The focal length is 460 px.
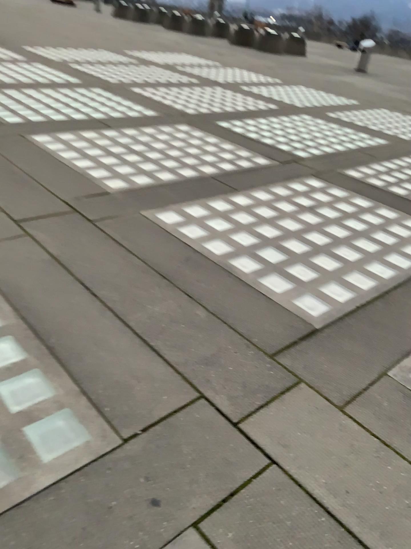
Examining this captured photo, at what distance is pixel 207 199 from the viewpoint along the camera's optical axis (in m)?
3.93

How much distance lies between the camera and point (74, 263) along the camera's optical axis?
9.09 feet

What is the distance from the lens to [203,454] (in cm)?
170

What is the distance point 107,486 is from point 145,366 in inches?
23.9

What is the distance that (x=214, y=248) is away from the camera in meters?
3.18

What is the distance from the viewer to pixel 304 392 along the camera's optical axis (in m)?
2.06

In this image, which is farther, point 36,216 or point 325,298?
point 36,216

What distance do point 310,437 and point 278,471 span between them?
23cm

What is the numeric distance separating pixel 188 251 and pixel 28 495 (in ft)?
6.17

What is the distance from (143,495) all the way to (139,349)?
0.75 meters

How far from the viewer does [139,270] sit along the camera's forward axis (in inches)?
111

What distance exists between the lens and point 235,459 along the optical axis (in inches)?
67.1

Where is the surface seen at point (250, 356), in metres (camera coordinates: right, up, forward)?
(0.22, -0.43, 2.23)

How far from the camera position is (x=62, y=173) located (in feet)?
13.3

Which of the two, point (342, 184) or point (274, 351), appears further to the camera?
point (342, 184)

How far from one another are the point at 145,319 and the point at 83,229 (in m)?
1.10

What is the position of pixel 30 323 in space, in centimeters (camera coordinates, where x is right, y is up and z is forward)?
(-85, -27, 221)

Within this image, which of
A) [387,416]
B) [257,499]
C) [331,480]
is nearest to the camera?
[257,499]

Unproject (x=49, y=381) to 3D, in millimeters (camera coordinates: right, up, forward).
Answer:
(-655, -476, 1924)

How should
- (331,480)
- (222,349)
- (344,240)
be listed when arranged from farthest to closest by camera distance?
(344,240)
(222,349)
(331,480)

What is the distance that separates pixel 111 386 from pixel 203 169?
307 centimetres

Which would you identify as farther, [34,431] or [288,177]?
[288,177]

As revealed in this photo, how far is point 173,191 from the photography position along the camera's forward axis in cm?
400
